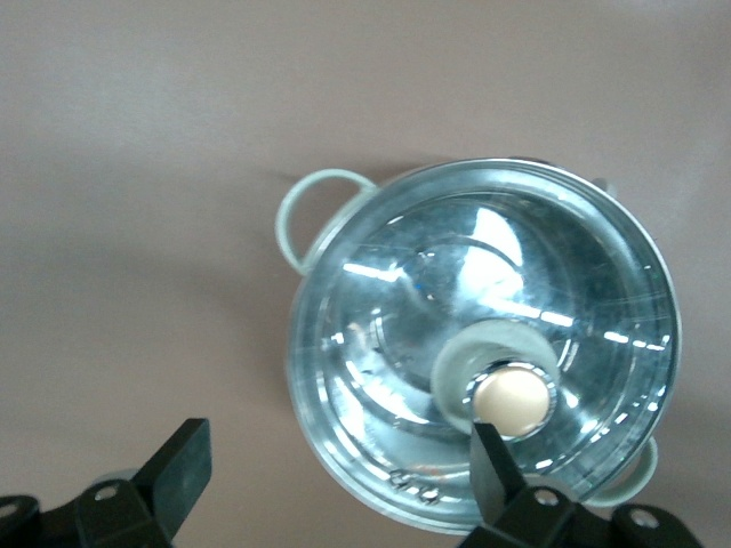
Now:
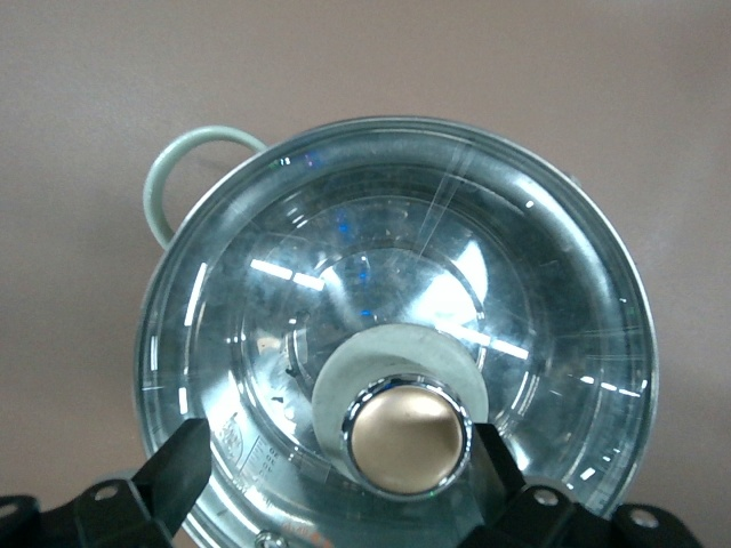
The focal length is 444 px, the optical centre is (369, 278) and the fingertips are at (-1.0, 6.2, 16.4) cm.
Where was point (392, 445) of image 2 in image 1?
[505, 406]
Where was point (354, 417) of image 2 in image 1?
[473, 388]
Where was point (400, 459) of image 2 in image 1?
[511, 414]
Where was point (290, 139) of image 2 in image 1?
[390, 183]
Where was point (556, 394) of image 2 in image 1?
[595, 352]
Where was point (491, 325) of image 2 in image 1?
[535, 301]
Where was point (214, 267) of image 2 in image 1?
[333, 282]
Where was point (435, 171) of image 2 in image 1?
[485, 190]
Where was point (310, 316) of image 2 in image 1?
[389, 305]
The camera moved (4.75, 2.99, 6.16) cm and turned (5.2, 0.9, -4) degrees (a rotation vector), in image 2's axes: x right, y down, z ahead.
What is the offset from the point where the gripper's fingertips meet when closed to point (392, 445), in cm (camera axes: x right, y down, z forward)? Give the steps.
Match in image 1: (505, 406)
Lens distortion: small
Without the rotation = (505, 406) rotated by (-5.2, -0.9, 4) degrees = (491, 460)
Shift in x = 491 − 392 = 99 px
Pixels from centre = 491 − 369 = 122 px
Depth = (focal length × move right − pixels from centre × move ahead) / shift = (444 × 4.75 − 122 × 6.16) / 99 = (2109 − 751.52) / 99 = 1357.48 / 99 = 13.7 cm
Right of the camera = (x − centre x) × depth / focal length = (392 − 369) × 13.7 / 444 = 0.7 cm
Down from the camera = (y − centre y) × depth / focal length = (445 − 278) × 13.7 / 444 = 5.2 cm
Offset = (right, down, depth) − fingertips = (0.7, 5.2, 13.7) − (-1.0, 6.2, 16.4) = (1.7, -1.0, -2.7) cm
If I closed now, would that point be between the fingertips? maybe
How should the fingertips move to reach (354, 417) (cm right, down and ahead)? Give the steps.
Match in image 1: (473, 388)
Lens distortion: small
Without the rotation = (473, 388) rotated by (-5.2, -0.9, 4) degrees = (459, 438)
Shift in x = 459 − 354 = 105 px
Pixels from centre = 459 − 369 = 90 px
Depth = (focal length × move right − pixels from centre × move ahead) / shift = (444 × 4.75 − 90 × 6.16) / 105 = (2109 − 554.4) / 105 = 1554.6 / 105 = 14.8 cm
Right of the camera = (x − centre x) × depth / focal length = (354 − 369) × 14.8 / 444 = -0.5 cm
Down from the camera = (y − centre y) × depth / focal length = (417 − 278) × 14.8 / 444 = 4.6 cm
Offset = (right, down, depth) − fingertips = (-0.5, 4.6, 14.8) − (-1.0, 6.2, 16.4) = (0.5, -1.6, -1.6) cm
If I closed now, would that point be between the fingertips? maybe
